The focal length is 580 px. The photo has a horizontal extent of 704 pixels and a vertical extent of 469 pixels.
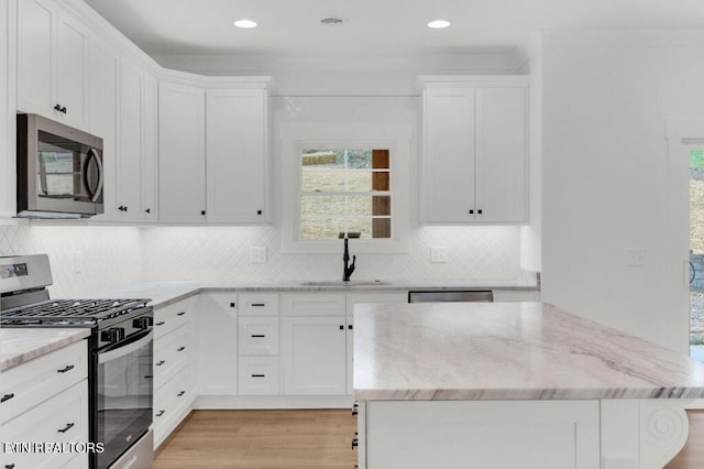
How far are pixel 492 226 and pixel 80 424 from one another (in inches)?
129

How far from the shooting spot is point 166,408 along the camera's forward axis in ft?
11.7

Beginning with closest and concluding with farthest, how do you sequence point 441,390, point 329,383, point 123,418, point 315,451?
1. point 441,390
2. point 123,418
3. point 315,451
4. point 329,383

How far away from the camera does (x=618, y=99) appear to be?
421cm

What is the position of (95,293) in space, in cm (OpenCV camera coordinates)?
(-170, 39, 383)

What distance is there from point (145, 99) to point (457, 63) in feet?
8.15

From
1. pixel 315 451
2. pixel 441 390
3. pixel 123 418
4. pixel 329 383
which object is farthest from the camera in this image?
pixel 329 383

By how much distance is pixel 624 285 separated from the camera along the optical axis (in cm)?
422

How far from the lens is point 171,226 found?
14.3ft

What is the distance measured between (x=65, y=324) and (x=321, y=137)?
289cm

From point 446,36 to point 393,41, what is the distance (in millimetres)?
396

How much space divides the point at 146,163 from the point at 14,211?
1670 mm

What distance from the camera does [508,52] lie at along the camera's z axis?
4.71 meters

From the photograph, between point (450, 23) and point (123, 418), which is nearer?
point (123, 418)

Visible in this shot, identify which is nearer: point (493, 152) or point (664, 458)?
point (664, 458)

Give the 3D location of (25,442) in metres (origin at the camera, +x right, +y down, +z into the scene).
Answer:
(-1.09, 0.70, 1.94)

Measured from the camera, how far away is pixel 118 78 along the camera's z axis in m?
3.55

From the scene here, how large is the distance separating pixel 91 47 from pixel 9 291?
137 cm

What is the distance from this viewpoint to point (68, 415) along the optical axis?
2.23 metres

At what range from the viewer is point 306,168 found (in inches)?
194

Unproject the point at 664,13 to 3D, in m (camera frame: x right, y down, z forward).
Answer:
(2.08, -1.46, 3.85)

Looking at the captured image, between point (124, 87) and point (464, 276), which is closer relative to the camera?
point (124, 87)

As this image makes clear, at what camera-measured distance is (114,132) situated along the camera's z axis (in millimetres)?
3506
